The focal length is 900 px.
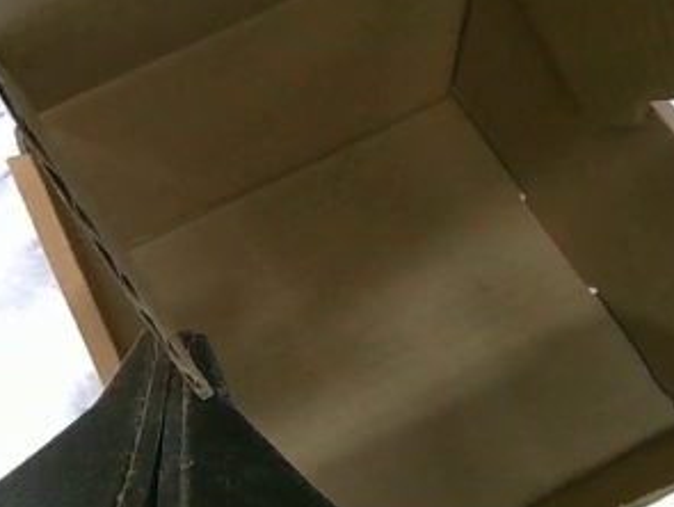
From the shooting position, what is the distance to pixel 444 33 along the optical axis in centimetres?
20.4

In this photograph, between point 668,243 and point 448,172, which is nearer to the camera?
point 668,243

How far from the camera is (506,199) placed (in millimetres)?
226

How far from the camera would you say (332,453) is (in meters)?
0.212

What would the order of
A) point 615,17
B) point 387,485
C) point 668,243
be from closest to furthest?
point 615,17
point 668,243
point 387,485

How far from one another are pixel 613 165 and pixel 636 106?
2.4 centimetres

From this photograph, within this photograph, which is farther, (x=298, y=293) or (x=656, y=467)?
(x=298, y=293)

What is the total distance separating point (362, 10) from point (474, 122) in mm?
60

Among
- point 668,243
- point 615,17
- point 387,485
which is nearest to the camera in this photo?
point 615,17

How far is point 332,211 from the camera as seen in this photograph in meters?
0.221

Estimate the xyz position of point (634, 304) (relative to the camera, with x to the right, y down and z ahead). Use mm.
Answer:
(65, 11, 210)

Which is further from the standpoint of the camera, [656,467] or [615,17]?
[656,467]

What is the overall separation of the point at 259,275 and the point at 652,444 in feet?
0.316

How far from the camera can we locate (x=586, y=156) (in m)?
0.194

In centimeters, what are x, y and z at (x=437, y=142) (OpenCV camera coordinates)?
(2.4, -2.8, 22.8)

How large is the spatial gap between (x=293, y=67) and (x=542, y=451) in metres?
0.105

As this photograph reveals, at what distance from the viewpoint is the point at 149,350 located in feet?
0.438

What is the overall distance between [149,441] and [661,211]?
124 mm

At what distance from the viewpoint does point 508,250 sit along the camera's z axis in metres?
0.224

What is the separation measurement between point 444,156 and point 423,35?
1.48 inches

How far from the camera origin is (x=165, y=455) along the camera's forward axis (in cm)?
9.3

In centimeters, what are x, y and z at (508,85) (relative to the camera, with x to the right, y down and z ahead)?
(3.8, -3.8, 20.6)

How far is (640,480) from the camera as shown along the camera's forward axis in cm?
18.8
